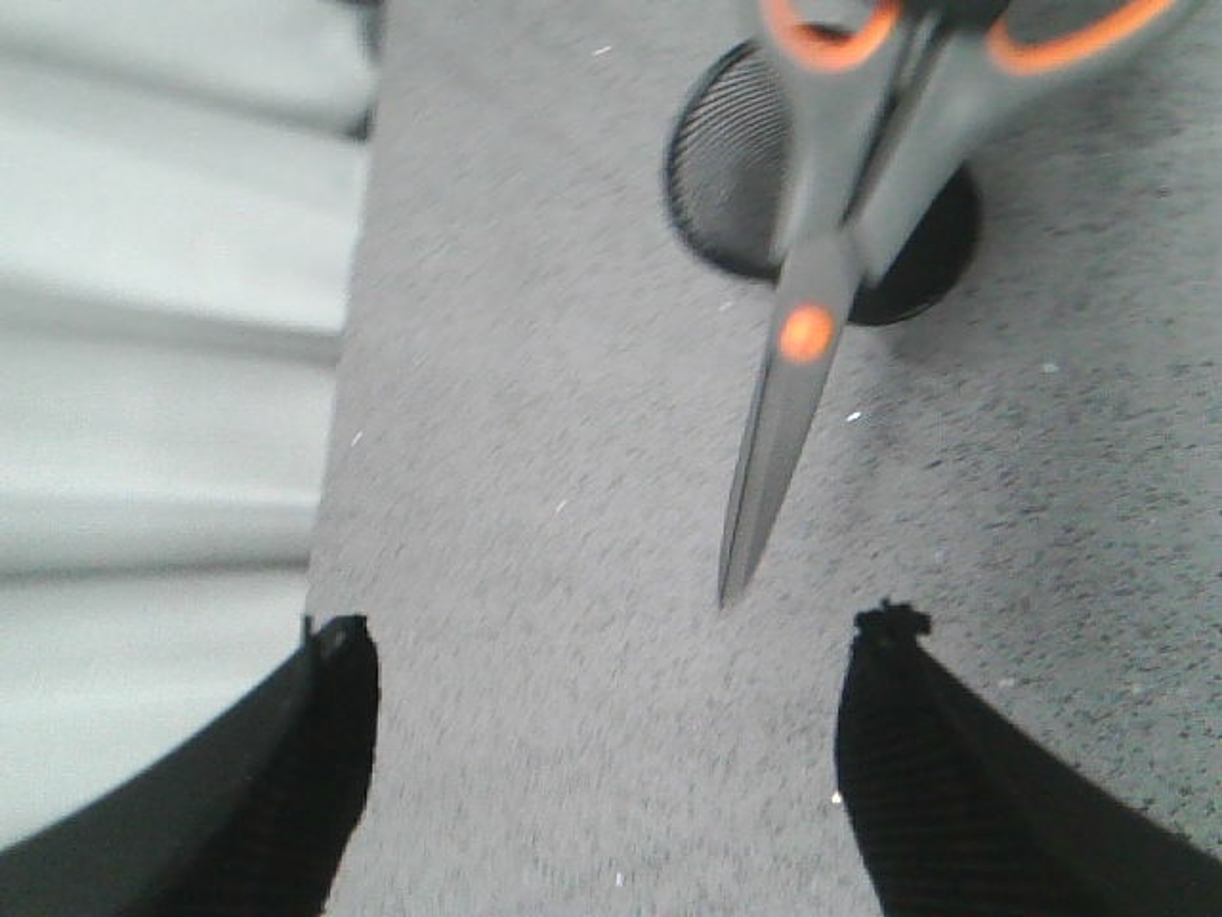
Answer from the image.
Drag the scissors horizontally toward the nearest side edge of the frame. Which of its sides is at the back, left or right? Left
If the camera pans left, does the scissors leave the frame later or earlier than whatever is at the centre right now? Earlier
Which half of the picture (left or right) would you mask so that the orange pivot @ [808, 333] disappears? Right
